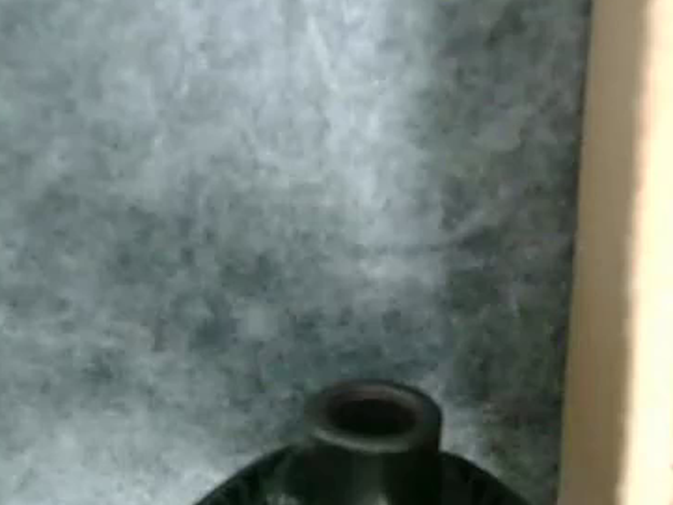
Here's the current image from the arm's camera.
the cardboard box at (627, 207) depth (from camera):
0.087 meters
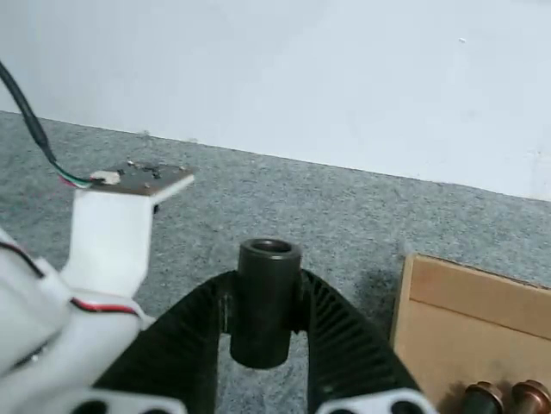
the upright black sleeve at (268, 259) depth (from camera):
0.115 meters
